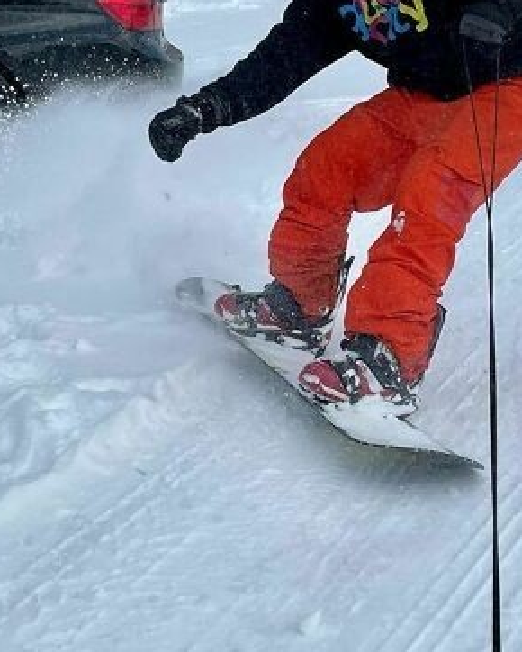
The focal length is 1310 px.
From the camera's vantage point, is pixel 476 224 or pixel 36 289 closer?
pixel 36 289

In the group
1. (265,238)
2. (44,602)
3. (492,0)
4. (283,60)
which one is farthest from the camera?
(265,238)

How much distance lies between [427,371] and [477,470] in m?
0.69

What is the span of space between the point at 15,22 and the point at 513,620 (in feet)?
12.9

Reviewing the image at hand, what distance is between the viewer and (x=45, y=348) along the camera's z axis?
3.84m

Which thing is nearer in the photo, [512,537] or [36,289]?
[512,537]

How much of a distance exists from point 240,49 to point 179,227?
5053 millimetres

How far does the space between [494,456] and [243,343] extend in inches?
47.7

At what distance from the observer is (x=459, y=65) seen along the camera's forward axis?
11.7 feet

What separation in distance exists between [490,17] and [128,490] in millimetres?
1449

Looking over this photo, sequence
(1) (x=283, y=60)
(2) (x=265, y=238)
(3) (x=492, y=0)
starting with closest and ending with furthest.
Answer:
(3) (x=492, y=0) < (1) (x=283, y=60) < (2) (x=265, y=238)

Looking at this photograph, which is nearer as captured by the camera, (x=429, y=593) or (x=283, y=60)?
(x=429, y=593)

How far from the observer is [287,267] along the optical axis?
388 cm

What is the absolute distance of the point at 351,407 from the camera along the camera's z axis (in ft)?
10.9

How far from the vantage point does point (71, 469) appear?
3.16 m

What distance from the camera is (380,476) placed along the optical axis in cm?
330

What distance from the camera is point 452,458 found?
319 cm

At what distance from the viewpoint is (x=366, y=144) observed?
12.5ft

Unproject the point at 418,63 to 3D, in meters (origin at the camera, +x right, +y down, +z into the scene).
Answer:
(0.44, -0.73, 3.63)

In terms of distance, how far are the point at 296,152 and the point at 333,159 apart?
9.17ft

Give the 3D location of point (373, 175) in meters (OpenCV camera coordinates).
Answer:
(0.33, -0.44, 3.83)

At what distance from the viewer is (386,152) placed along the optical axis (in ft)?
12.5

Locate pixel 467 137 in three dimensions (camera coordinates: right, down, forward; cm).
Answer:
(56, -51, 352)
